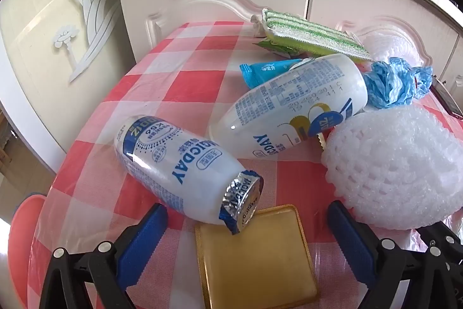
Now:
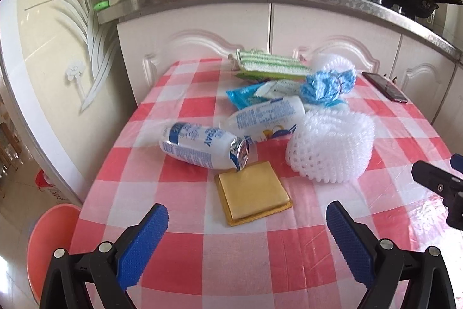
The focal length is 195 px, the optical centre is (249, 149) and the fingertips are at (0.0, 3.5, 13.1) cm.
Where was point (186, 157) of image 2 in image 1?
[144, 186]
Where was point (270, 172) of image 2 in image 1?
[294, 234]
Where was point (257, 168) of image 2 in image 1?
[271, 222]
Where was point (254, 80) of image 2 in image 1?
[284, 53]
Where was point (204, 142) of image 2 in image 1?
[173, 171]
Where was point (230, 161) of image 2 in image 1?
[220, 221]
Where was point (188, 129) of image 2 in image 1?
[153, 136]
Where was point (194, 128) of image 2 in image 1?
[162, 135]
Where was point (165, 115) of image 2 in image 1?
[147, 95]
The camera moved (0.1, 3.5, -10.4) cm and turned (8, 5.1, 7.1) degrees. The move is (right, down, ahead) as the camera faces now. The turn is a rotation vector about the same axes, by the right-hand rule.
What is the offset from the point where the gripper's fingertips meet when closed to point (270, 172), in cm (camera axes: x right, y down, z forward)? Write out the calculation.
Match in image 1: (294, 234)
Lens distortion: small
Without the rotation = (294, 234) rotated by (-8, -5.1, -7.1) degrees = (291, 261)
Disparity in y = 261 - 172 = 89 px
Pixels from centre = 261 - 149 = 112 px
Depth = (focal length * move down - pixels from centre * move ahead) / disparity = (195 * 3.5 - 112 * (-10.4)) / 89 = (682.5 - (-1164.8)) / 89 = 1847.3 / 89 = 20.8 cm
Right of the camera = (x - centre x) * depth / focal length = (270 - 249) * 20.8 / 195 = 2.2 cm
Down from the camera = (y - centre y) * depth / focal length = (172 - 149) * 20.8 / 195 = 2.5 cm
From the fingertips = (right, down, depth) - fingertips = (2.2, 2.5, 20.8) - (0.0, 3.5, 13.1) = (2.2, -1.0, 7.7) cm
If I closed now, would that point be between the fingertips? no
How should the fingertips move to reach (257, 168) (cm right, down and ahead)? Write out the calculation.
Match in image 1: (271, 222)
Lens distortion: small
Without the rotation = (271, 222) rotated by (-8, -5.1, -7.1) degrees = (265, 252)
Disparity in y = 252 - 168 = 84 px
Pixels from centre = 252 - 149 = 103 px
Depth = (focal length * move down - pixels from centre * move ahead) / disparity = (195 * 3.5 - 103 * (-10.4)) / 84 = (682.5 - (-1071.2)) / 84 = 1753.7 / 84 = 20.9 cm
Right of the camera = (x - centre x) * depth / focal length = (257 - 249) * 20.9 / 195 = 0.9 cm
Down from the camera = (y - centre y) * depth / focal length = (168 - 149) * 20.9 / 195 = 2.0 cm
From the fingertips = (right, down, depth) - fingertips = (0.9, 2.0, 20.9) - (0.0, 3.5, 13.1) = (0.9, -1.5, 7.8) cm
If I closed now, would that point be between the fingertips? no
